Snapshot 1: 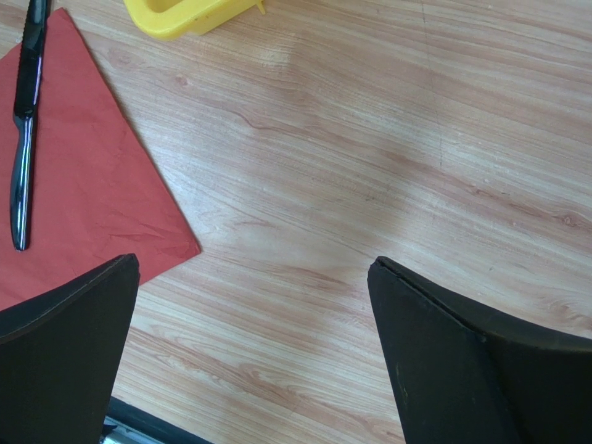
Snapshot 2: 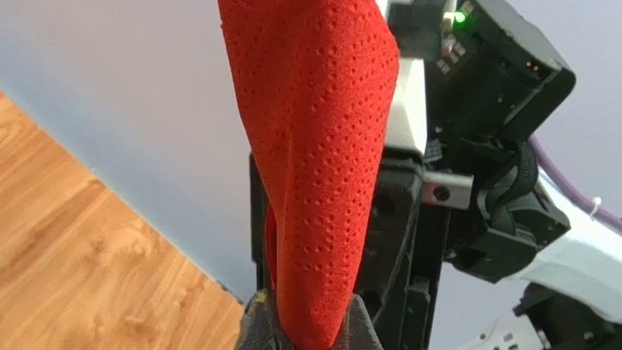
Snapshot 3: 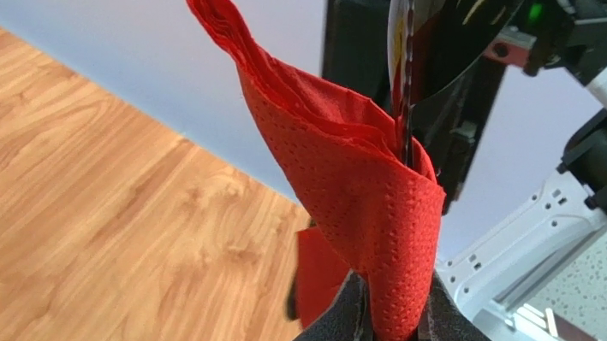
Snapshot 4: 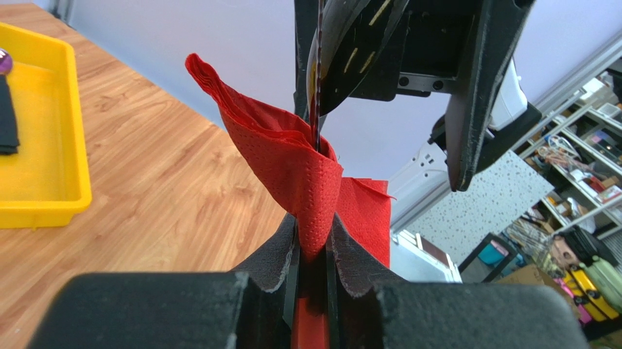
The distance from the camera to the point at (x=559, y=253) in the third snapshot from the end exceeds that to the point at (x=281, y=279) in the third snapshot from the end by 28.8 centimeters.
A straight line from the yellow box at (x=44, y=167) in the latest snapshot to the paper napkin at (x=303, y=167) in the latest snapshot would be 51.2 centimeters long.
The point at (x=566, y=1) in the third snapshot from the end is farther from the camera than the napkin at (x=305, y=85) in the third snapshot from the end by 61.5 centimeters.
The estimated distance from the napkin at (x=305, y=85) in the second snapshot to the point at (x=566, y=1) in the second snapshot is 69.8 centimeters.
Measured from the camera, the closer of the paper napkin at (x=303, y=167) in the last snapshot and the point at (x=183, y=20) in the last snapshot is the paper napkin at (x=303, y=167) in the last snapshot.
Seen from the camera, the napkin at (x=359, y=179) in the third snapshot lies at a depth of 11.1 centimeters.
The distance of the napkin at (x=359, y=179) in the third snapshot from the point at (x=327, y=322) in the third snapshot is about 2.9 centimeters.
